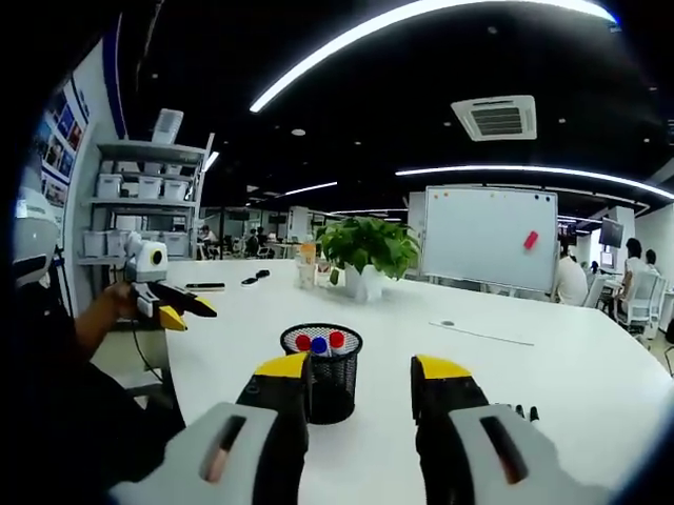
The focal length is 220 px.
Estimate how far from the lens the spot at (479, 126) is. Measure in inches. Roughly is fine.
80 in
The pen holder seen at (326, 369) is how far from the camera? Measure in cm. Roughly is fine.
19 cm
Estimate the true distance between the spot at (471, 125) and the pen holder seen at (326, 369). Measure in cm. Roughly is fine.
290 cm
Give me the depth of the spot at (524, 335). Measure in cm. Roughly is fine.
43 cm
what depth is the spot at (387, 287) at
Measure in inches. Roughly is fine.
41 in
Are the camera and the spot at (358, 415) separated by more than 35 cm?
nope
